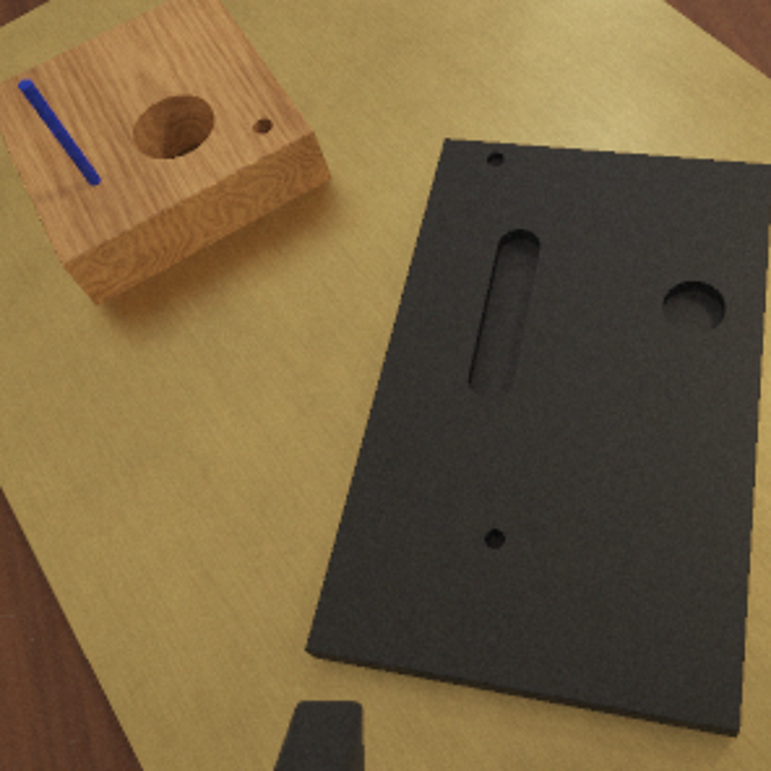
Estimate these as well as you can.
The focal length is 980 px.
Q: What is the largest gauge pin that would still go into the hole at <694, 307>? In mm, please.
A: 22 millimetres.
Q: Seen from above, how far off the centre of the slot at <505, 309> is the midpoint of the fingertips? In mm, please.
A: 170 millimetres.
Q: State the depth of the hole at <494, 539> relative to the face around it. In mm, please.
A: 8 millimetres.
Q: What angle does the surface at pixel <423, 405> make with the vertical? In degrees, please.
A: 90°.
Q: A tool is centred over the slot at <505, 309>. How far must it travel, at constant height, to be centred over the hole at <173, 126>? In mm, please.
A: 155 millimetres.
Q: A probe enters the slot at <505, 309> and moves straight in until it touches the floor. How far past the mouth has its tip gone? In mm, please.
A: 7 millimetres.
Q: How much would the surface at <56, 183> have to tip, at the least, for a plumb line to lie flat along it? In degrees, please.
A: 90°.
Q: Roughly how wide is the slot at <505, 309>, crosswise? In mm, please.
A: 16 millimetres.
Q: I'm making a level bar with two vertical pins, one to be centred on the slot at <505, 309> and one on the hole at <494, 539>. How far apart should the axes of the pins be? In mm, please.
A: 84 millimetres.
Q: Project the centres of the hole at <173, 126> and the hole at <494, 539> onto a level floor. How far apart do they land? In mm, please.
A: 209 millimetres.
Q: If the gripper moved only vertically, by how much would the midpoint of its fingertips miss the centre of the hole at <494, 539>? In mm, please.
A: 92 millimetres.
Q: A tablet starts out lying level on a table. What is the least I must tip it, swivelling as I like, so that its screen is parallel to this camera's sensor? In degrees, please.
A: 29°.
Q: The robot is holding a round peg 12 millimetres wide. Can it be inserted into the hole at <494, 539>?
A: No.
